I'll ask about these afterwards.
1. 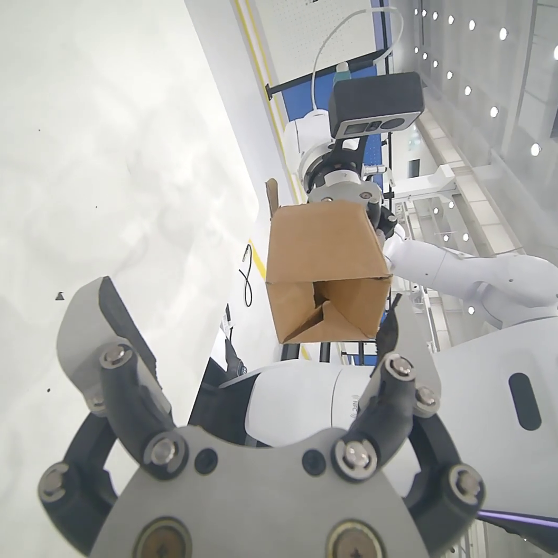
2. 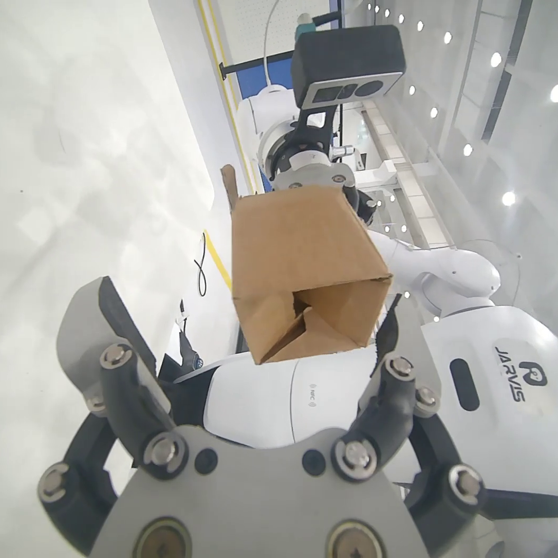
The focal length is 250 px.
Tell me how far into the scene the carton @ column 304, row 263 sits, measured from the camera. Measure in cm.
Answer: 13.5cm
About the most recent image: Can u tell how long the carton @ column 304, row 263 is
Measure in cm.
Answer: 12.0cm
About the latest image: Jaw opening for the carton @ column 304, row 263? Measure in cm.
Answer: 7.9cm
